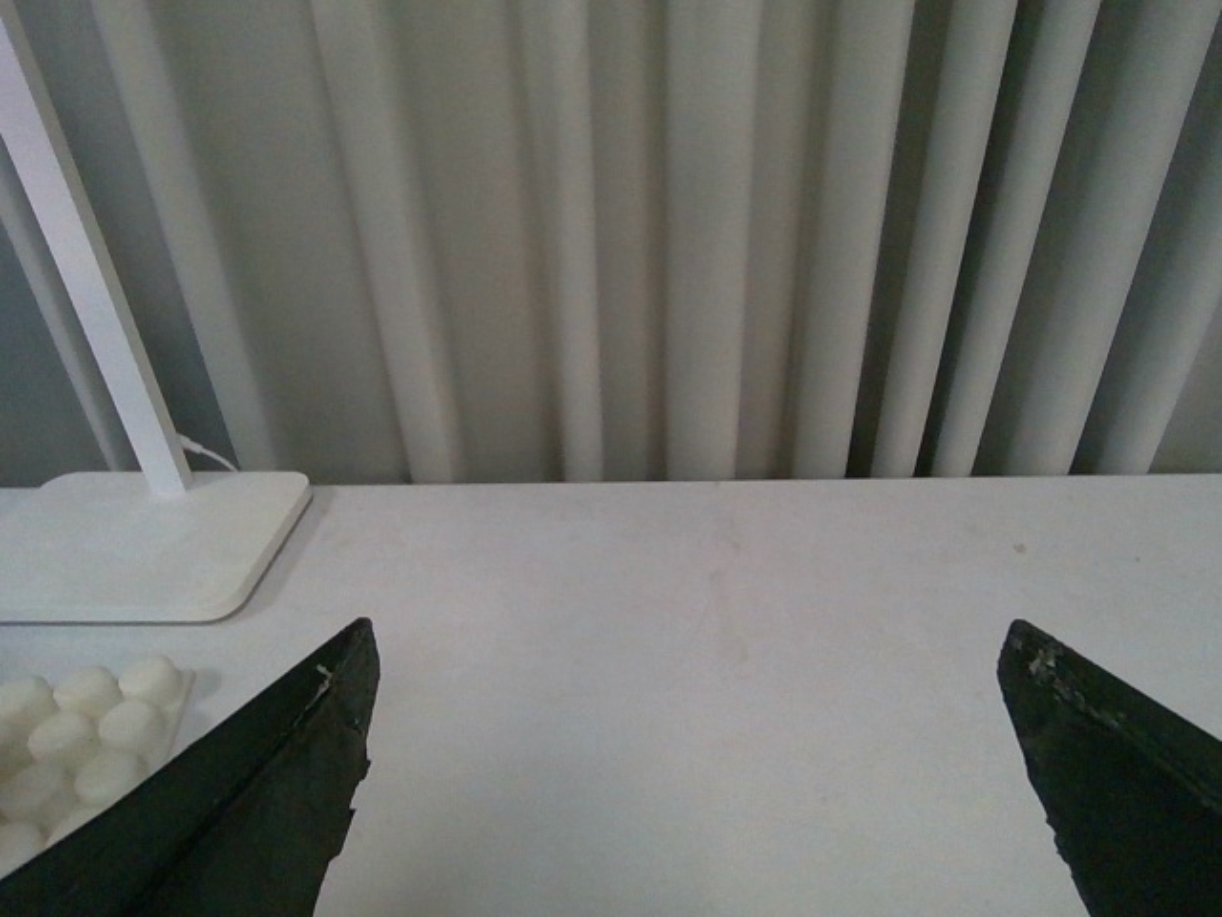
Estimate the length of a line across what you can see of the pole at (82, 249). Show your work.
Actual span ≈ 3.2 cm
Edge pixels: (54, 261), (104, 242)
Span in the image = √((104 - 54)² + (261 - 242)²) = 53 px
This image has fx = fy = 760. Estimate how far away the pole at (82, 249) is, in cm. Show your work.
Depth = focal length · actual span / span in the image = 760 · 3.2 / 53 = 45.9 cm
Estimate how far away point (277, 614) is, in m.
0.475
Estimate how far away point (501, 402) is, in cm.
64.0
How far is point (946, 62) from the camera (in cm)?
46.9
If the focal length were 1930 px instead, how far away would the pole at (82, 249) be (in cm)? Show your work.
Depth = focal length · actual span / span in the image = 1930 · 3.2 / 53 = 116.5 cm
